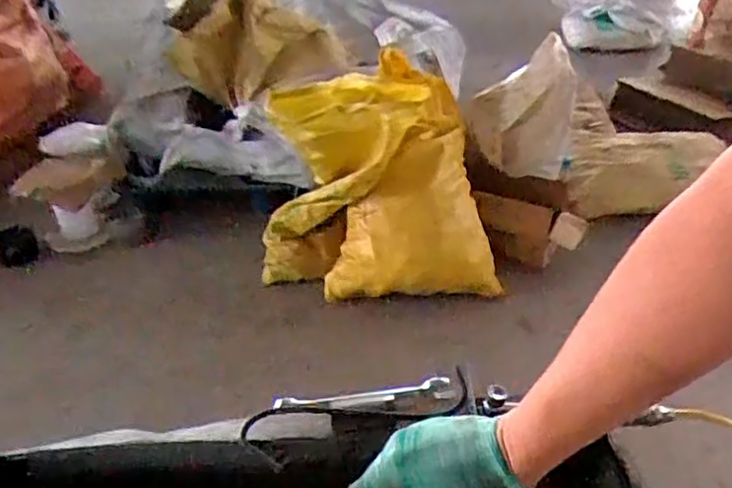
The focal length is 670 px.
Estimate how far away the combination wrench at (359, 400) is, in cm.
64.0
